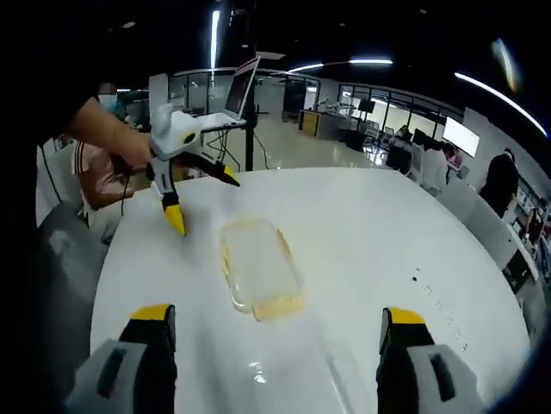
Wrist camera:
| line length the surface at (318, 273) to the surface at (225, 174) | 24.6 centimetres. |
| the surface at (261, 147) depth from viewpoint | 335.4 centimetres. |
| the surface at (285, 205) distance from viewpoint | 42.3 centimetres. |
| dist the surface at (128, 277) to the surface at (285, 205) | 36.4 centimetres. |
| measured depth of the surface at (362, 119) | 426.6 centimetres. |
| far object the surface at (225, 174) vs the surface at (359, 182) | The surface at (359, 182). |
